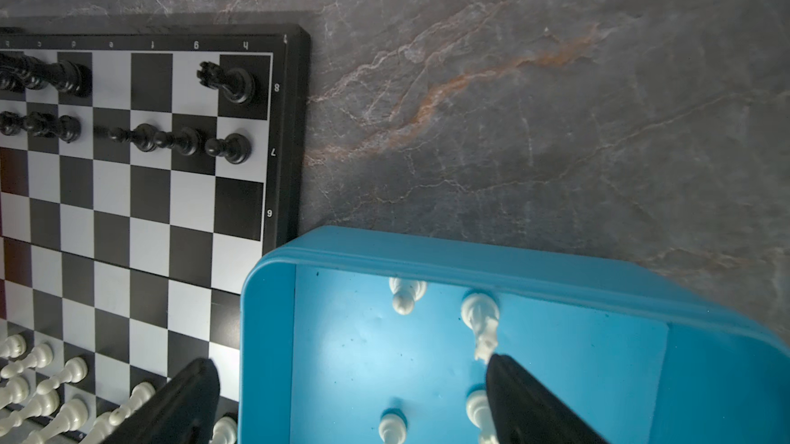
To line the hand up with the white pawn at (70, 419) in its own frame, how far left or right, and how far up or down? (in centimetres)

The gripper should go 19.7 centimetres left and 13.8 centimetres down.

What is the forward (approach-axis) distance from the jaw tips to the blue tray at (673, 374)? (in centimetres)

The blue tray at (673, 374) is 2.2 centimetres ahead.

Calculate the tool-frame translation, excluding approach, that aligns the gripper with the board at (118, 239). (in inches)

In the tool frame, pointing the fingers straight at the board at (118, 239) calls for a shift of 5.9 inches left and 0.9 inches down.

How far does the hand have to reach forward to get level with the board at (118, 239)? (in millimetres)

107 millimetres more.

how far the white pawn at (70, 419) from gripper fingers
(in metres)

My estimate: 0.249 metres.

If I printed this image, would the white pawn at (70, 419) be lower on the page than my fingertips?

Yep.

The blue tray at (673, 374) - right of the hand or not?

yep

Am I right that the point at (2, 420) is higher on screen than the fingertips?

Nope.

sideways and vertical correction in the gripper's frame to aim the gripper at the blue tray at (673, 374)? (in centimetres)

Aligning the claw with the blue tray at (673, 374) in the gripper's own frame takes 14.2 centimetres right and 3.5 centimetres down.

